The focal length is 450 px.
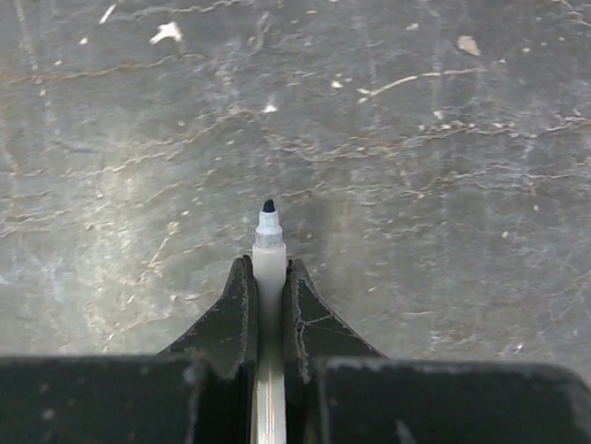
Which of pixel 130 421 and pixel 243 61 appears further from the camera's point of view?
pixel 243 61

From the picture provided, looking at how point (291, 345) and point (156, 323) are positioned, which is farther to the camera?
point (156, 323)

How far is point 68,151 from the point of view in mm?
169

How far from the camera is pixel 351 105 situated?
171 millimetres

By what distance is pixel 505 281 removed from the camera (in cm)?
18.6

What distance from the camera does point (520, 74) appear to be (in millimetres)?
172

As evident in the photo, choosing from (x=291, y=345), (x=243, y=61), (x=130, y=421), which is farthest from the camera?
(x=243, y=61)

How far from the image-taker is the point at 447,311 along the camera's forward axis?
0.19 metres

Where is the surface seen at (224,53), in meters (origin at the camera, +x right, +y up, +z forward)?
(-0.026, 0.062, 0.165)

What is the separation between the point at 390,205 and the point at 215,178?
69mm

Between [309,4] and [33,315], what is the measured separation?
0.16 m

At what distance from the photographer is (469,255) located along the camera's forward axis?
18.4 centimetres

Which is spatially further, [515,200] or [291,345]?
[515,200]

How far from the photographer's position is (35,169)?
0.555 feet

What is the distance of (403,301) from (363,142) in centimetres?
6.7

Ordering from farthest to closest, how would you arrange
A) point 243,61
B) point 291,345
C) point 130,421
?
point 243,61, point 291,345, point 130,421

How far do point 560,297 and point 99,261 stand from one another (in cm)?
19.0

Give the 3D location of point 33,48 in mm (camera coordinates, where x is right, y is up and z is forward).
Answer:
(-97, 64, 161)

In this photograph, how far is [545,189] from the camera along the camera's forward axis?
18.0cm

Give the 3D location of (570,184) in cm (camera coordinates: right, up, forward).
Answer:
(10.9, 1.5, 18.0)

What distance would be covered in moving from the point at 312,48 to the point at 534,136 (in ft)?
0.30

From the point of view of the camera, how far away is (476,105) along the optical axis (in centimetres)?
17.3
